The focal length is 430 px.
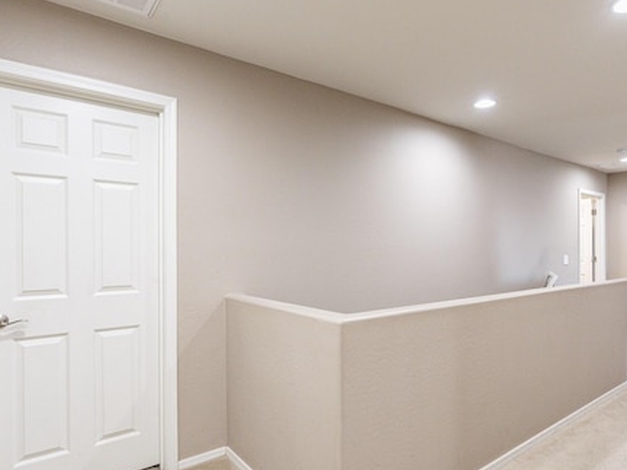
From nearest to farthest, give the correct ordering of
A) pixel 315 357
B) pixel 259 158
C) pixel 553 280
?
pixel 315 357
pixel 259 158
pixel 553 280

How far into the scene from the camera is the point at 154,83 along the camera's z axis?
249 cm

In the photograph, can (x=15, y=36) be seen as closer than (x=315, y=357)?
No

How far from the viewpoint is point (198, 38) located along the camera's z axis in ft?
8.26

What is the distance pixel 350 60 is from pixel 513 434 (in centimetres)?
246

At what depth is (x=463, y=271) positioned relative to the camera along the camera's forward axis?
13.1 feet

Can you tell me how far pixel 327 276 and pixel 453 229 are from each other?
1541mm

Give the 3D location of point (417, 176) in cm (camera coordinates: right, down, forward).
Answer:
(92, -51, 369)

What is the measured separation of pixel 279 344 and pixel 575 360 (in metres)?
2.19

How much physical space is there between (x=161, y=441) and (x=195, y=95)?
6.49 ft

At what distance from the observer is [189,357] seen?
2509 mm

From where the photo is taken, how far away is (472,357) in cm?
212

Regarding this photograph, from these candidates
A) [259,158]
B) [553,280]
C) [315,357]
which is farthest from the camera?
[553,280]

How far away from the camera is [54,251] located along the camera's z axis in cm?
225

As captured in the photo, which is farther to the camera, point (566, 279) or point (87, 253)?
point (566, 279)

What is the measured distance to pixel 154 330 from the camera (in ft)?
8.18

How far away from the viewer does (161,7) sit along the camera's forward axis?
2227 mm

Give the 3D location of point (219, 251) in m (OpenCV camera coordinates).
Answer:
(-0.54, 0.10, 2.62)

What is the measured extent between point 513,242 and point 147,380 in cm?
379

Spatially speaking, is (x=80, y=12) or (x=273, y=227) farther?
(x=273, y=227)

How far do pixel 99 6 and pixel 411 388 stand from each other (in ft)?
7.66

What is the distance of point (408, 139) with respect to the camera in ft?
12.0

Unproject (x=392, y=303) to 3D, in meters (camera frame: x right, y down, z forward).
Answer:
(0.66, 0.57, 3.46)
